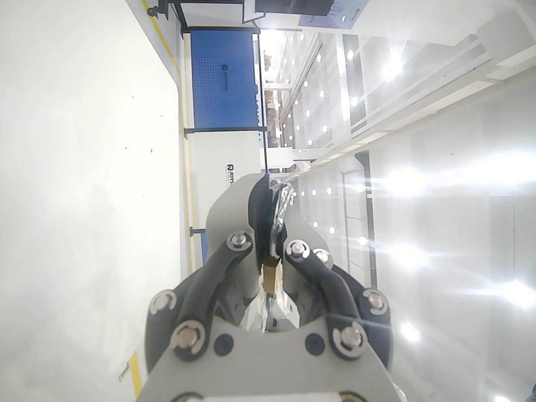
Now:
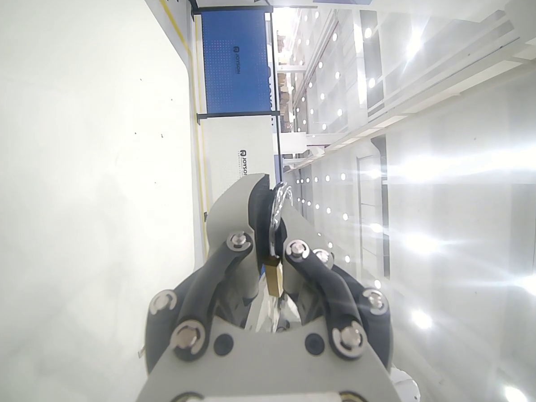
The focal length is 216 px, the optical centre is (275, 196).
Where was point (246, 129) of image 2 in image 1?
[234, 144]
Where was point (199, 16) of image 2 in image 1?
[188, 35]
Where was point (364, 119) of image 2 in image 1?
[348, 135]
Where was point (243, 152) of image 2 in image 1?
[230, 166]
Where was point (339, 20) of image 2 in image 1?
[323, 43]
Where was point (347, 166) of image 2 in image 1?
[333, 180]
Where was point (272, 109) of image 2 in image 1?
[260, 125]
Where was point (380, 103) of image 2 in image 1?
[362, 120]
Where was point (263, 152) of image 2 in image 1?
[251, 167]
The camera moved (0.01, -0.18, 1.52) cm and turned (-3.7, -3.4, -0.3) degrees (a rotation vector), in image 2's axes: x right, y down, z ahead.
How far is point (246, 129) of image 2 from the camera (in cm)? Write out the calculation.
In image 1: (234, 144)
Lens distortion: small
With the camera's turn undone = (234, 144) rotated by (3.7, 3.4, 0.3) degrees = (247, 129)
Disparity in x = 247 - 246 = 1 px, too small to triangulate
Depth ~ 305.0 cm
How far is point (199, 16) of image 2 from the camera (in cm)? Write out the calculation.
In image 1: (188, 35)
Lens distortion: too large to triangulate
Depth ~ 289.2 cm
